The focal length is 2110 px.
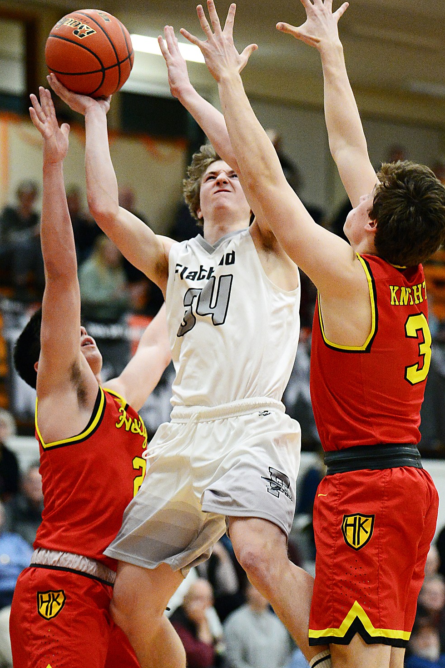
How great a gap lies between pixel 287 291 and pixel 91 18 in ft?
5.52

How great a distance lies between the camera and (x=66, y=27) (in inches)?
362

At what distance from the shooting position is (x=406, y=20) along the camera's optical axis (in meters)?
30.8

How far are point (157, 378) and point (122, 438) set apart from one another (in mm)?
1074

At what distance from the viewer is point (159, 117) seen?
32625 millimetres

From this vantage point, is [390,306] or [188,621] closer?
[390,306]

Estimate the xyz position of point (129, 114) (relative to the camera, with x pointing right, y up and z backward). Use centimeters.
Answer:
(-142, 335, -3228)

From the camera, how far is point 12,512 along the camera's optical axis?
695 inches

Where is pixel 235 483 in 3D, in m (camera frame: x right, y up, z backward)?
(0.05, -0.55, -7.80)

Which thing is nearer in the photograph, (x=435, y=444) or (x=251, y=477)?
(x=251, y=477)

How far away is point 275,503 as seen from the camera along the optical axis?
309 inches

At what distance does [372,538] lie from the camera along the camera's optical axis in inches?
286

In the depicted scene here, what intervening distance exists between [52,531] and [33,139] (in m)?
20.4

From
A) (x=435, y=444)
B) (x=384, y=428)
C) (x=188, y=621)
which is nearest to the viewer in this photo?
(x=384, y=428)

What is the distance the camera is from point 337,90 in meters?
8.61

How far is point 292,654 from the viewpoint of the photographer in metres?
17.6

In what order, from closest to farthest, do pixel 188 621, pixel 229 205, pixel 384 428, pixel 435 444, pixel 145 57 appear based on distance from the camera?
pixel 384 428
pixel 229 205
pixel 188 621
pixel 435 444
pixel 145 57

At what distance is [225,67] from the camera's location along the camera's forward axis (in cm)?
794

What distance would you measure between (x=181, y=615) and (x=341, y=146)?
8.22 metres

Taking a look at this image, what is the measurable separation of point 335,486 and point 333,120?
1836 mm

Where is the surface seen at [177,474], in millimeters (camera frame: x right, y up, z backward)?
(-178, -558, -8393)

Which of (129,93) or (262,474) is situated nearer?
(262,474)

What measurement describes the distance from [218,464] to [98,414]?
0.85 m
